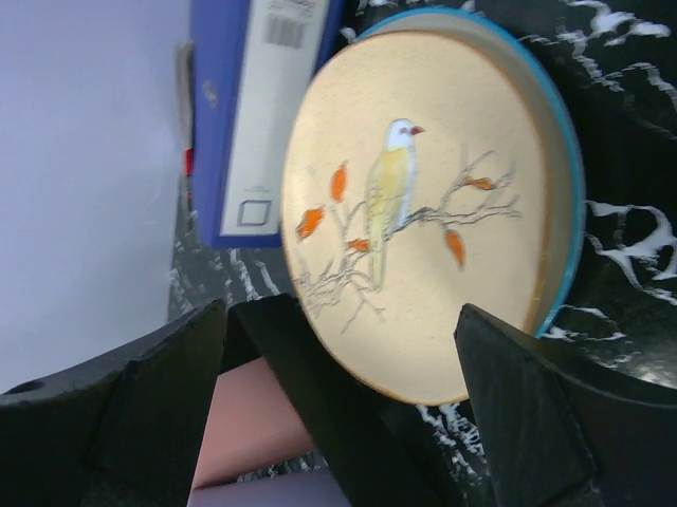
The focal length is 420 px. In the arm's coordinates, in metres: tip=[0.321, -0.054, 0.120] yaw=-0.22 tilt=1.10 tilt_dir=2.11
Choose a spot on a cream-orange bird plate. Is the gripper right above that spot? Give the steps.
Cream-orange bird plate: at (434, 182)
Spot straight below the gripper: (467, 282)
Gap right in the picture ≈ -0.022 m
Gap up in the picture ≈ 0.046 m
Picture right, in the arm's axes = (cos(yaw), sin(yaw)) = (cos(-0.22), sin(-0.22)) = (0.976, -0.218)
Picture up, in the arm's axes = (-sin(yaw), cos(yaw)) = (0.218, 0.976)
Move = gap right × picture right + gap up × picture up = -0.022 × (0.976, -0.218) + 0.046 × (0.218, 0.976) = (-0.011, 0.050) m
Target = tip + move = (0.321, -0.054) + (-0.011, 0.050) = (0.310, -0.004) m
Distance to move = √((-0.011)² + 0.050²) = 0.051 m
Lined up (within 0.02 m)? 0.051 ≥ 0.02, so no
